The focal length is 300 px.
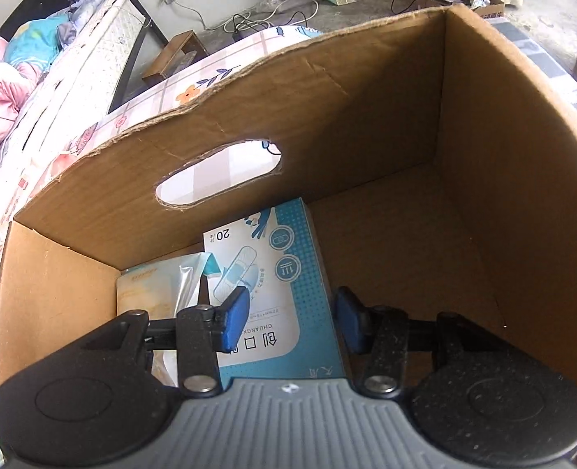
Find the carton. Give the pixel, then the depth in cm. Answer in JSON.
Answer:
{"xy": [492, 144], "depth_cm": 10.8}

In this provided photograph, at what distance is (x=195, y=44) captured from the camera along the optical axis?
1135mm

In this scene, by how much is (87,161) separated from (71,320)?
0.118 metres

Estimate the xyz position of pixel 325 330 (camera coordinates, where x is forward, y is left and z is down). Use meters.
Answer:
(0.140, -0.017, 0.045)

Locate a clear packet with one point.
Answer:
(150,292)

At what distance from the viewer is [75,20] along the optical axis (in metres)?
0.769

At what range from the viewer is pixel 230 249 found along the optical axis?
17.5 cm

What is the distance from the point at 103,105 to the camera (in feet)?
2.709

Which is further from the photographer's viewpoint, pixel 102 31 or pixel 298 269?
pixel 102 31

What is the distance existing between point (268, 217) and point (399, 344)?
117 mm

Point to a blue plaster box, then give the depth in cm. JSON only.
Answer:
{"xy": [298, 267], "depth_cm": 15.7}

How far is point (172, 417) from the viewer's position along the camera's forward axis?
4.9cm

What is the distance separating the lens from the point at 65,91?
2.026ft

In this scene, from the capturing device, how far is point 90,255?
0.205 metres

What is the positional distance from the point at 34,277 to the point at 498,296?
279mm

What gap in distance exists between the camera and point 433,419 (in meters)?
0.046

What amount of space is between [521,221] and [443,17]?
0.094 meters

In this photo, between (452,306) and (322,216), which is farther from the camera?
(322,216)

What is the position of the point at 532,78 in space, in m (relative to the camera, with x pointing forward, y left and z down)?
(0.069, -0.083, -0.052)

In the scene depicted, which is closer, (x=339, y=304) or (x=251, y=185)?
(x=339, y=304)
